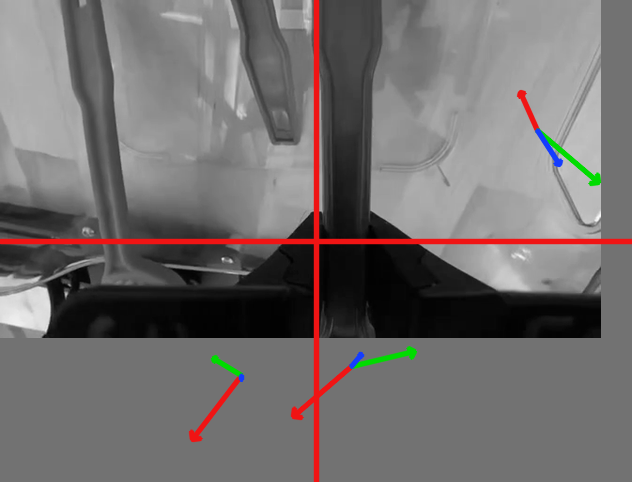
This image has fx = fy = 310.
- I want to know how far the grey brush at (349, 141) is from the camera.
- 76 millimeters
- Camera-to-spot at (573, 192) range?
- 203 millimeters
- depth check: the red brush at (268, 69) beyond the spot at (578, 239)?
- No
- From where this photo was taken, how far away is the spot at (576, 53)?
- 162 millimeters
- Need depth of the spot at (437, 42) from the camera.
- 164 millimeters
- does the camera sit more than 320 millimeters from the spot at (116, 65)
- No
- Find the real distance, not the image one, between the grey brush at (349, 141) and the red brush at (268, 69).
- 113 millimeters
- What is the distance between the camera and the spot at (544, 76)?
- 168 millimeters
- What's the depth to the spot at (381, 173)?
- 206 millimeters
